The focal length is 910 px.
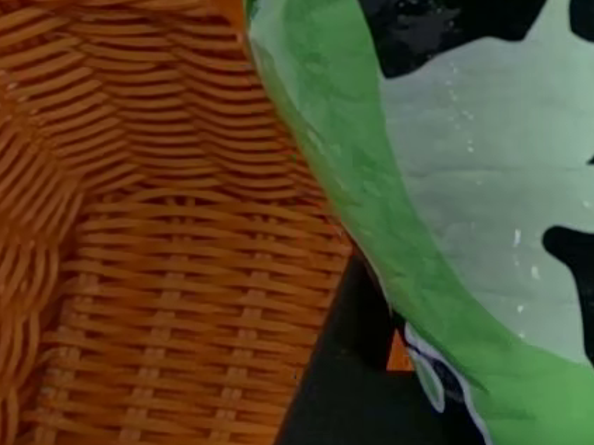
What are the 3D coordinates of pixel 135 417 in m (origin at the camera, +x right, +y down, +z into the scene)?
(-0.044, 0.055, 0.282)

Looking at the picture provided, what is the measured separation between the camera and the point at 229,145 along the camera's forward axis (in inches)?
10.78

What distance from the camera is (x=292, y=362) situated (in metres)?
0.286

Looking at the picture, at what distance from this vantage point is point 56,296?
291 mm

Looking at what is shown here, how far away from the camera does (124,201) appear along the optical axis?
0.298 m

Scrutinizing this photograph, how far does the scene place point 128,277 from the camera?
29.3cm

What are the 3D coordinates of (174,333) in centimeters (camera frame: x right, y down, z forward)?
(-3.5, 3.2, 29.0)

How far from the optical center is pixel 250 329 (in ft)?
0.947

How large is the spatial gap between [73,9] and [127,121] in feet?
0.142

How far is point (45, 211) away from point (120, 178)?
0.076ft

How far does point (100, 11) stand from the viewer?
236mm

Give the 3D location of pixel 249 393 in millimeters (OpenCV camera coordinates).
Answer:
(-12, 50, 284)

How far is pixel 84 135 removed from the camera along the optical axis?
0.273 m

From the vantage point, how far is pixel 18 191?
27.2 cm
